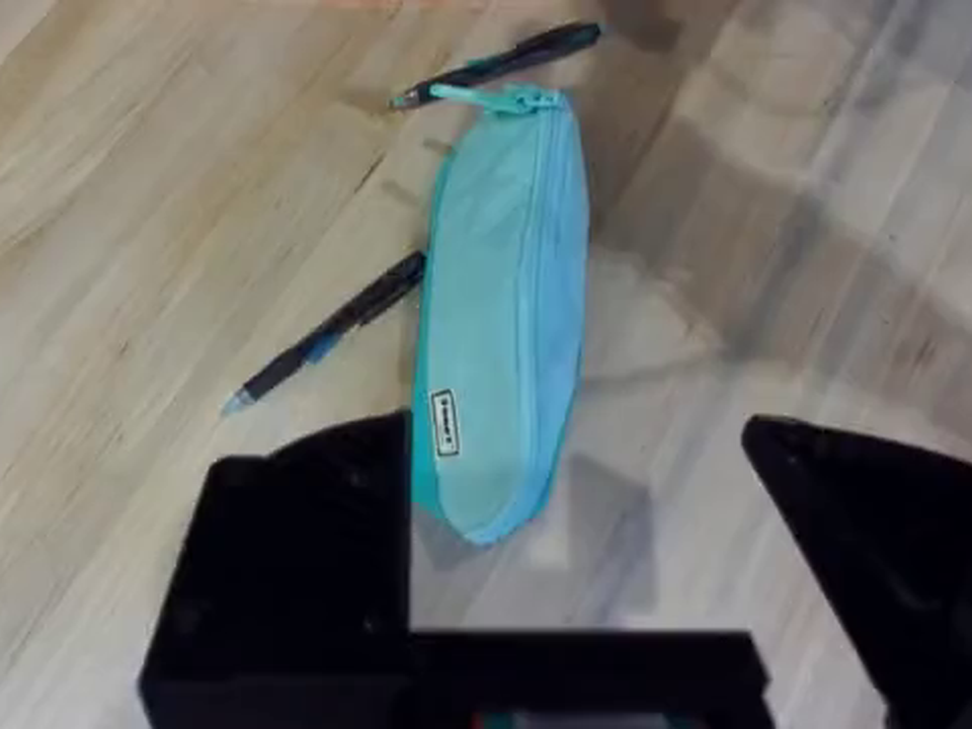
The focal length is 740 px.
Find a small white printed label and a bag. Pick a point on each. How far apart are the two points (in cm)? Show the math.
Small white printed label: at (444, 397), depth ≈ 36.5 cm
Bag: at (497, 357), depth ≈ 33.5 cm
Difference in the image plane ≈ 3.0 cm
Depth difference = 36.5 - 33.5 = 3.0 cm
Distance = √(difference in the image plane² + depth difference²) = √(3.0² + 3.0²) = 4.2 cm
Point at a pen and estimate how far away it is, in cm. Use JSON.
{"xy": [393, 284], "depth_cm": 42.2}
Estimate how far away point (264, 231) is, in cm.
43.5
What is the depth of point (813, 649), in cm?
39.3
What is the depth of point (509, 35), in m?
0.474
